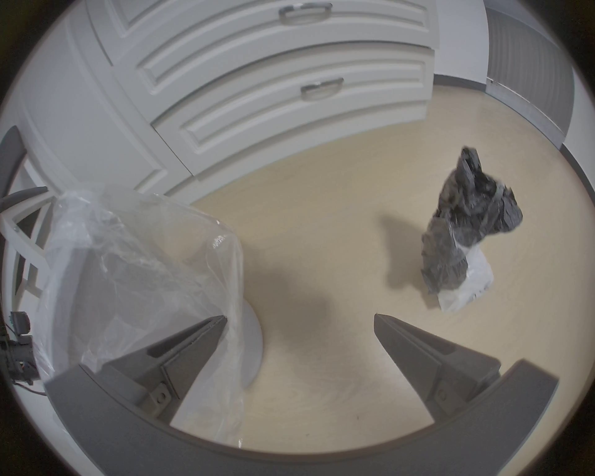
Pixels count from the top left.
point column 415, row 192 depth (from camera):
27.4 centimetres
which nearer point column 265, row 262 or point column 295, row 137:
point column 265, row 262
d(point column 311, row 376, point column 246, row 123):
50.7 centimetres
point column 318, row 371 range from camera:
17.7 centimetres
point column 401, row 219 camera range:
25.5 centimetres
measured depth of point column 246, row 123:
32.6 centimetres
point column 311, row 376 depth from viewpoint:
17.5 centimetres
